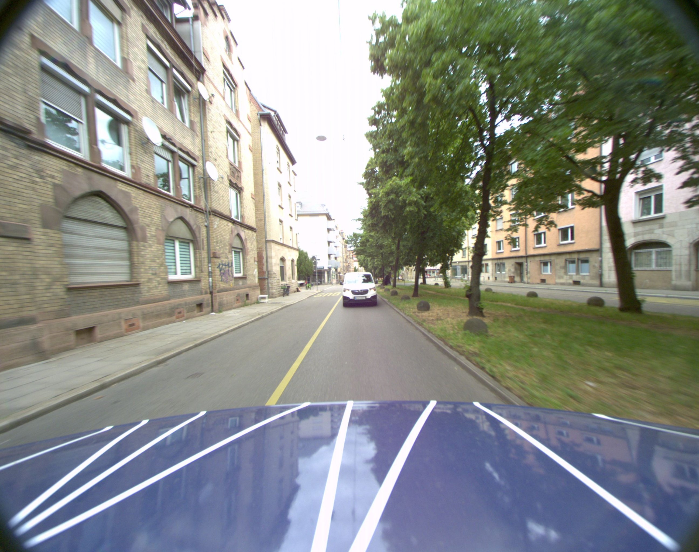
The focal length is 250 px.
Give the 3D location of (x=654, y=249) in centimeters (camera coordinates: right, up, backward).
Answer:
(1932, 184, -1560)

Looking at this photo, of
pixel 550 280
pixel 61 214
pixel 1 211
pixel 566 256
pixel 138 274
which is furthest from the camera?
pixel 550 280

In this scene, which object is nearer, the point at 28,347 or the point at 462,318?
the point at 28,347

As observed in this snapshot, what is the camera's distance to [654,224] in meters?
15.0

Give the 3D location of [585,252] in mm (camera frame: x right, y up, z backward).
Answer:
(18729, 2084, -19631)

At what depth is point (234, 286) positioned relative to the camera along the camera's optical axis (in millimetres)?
13342

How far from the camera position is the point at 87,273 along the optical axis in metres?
6.43

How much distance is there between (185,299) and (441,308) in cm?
1052

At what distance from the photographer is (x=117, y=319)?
6.91 metres

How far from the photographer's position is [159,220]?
28.4 ft

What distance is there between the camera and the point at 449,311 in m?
9.57

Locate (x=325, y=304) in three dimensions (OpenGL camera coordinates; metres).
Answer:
(-1.55, -1.60, -14.95)

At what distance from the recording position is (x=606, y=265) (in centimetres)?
1798

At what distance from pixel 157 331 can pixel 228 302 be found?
4.29 m

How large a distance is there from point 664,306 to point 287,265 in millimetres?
23723

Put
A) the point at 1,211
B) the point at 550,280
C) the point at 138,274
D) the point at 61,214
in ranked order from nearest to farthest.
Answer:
the point at 1,211, the point at 61,214, the point at 138,274, the point at 550,280

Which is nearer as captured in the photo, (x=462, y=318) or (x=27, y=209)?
(x=27, y=209)

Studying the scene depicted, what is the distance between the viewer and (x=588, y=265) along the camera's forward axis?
64.7 feet

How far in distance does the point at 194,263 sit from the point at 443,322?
33.9ft

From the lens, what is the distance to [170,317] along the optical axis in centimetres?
889

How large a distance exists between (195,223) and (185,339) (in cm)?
566

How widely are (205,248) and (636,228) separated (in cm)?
2576

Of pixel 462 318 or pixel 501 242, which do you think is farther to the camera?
pixel 501 242
